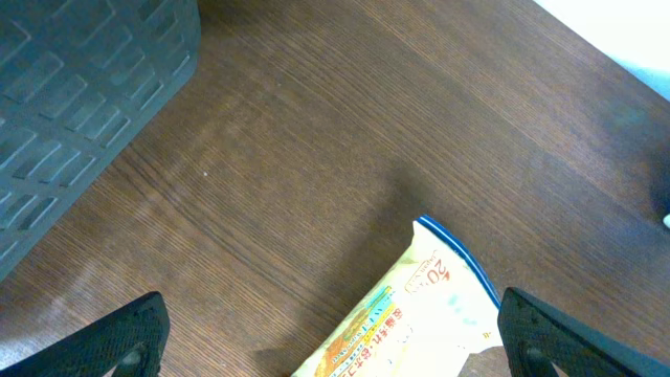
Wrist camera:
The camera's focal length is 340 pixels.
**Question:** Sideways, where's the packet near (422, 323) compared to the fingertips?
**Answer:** 0.07 m to the right.

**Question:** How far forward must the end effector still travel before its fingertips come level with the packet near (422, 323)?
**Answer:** About 0.12 m.

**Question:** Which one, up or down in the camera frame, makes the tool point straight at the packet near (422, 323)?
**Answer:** Down.

